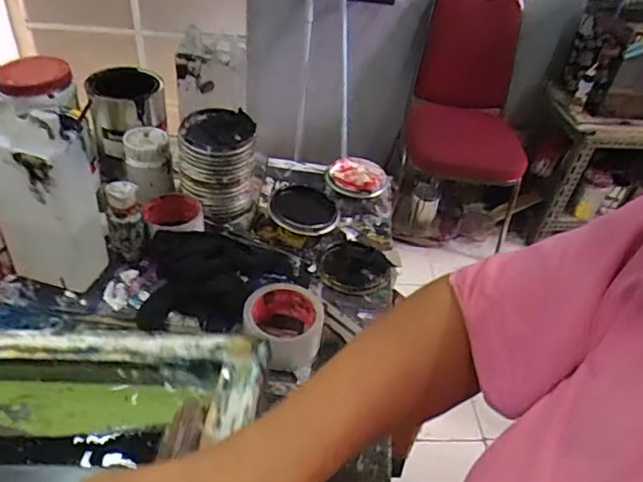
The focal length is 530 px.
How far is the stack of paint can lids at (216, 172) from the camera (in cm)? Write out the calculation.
Endpoints: (217, 108), (217, 222)
Real size ~ 16.3 cm
Apparent size = 222 - 108 = 114 px
Depth = focal length * real size / apparent size = 530 * 16.3 / 114 = 75.8 cm
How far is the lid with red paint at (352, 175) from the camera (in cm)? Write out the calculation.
Endpoints: (325, 174), (386, 184)
Real size ~ 10.5 cm
Apparent size = sqrt((386 - 325)**2 + (184 - 174)**2) = 62 px
Depth = focal length * real size / apparent size = 530 * 10.5 / 62 = 89.8 cm
